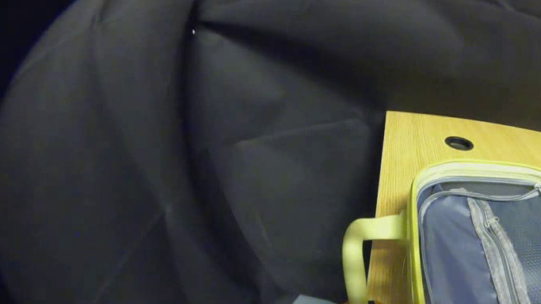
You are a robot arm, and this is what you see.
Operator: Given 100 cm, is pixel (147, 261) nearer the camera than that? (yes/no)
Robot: Yes.
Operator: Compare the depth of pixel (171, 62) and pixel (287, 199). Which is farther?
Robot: Pixel (287, 199).
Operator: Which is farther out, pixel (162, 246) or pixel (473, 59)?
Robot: Pixel (162, 246).
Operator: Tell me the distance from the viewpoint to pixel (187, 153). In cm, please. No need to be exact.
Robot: Approximately 55 cm.
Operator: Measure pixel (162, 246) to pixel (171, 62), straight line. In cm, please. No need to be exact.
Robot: Approximately 43 cm.
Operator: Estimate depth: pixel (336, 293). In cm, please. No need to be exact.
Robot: Approximately 69 cm.
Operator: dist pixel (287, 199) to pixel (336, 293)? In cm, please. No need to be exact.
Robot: Approximately 42 cm.
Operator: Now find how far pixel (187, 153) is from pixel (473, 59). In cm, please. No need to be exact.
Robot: Approximately 63 cm.
